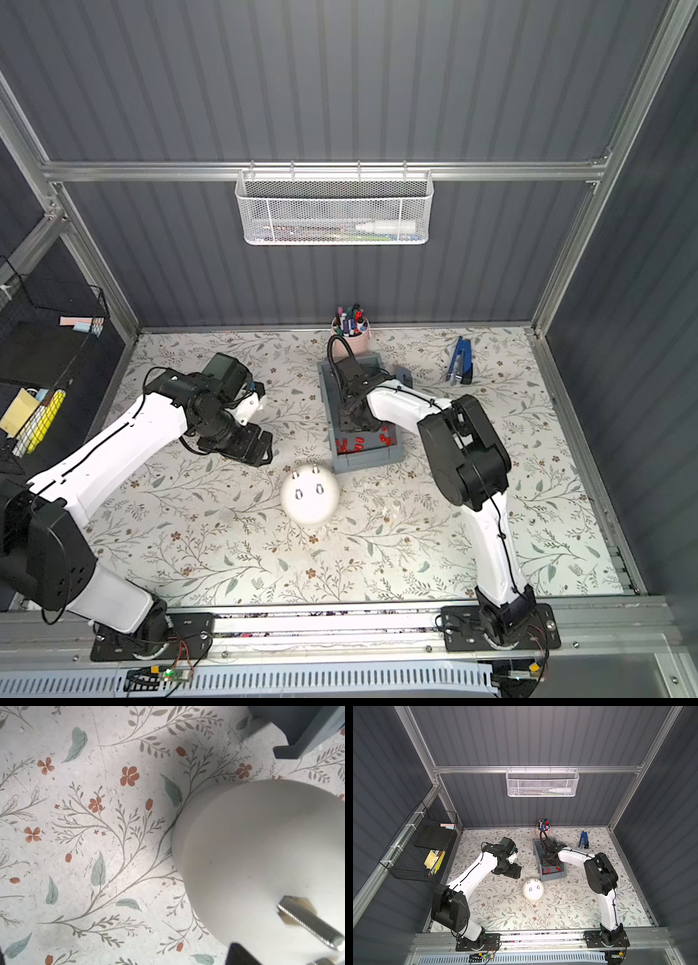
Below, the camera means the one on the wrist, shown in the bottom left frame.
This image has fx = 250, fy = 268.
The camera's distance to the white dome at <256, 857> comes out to 0.152 metres.
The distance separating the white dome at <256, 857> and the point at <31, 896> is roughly 0.181 metres.
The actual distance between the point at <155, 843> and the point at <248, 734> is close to 0.120 metres.
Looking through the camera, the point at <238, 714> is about 0.226 metres away.
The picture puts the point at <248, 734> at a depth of 0.235 metres.
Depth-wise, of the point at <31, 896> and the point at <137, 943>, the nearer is the point at <31, 896>.
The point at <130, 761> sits 0.202 metres from the camera.
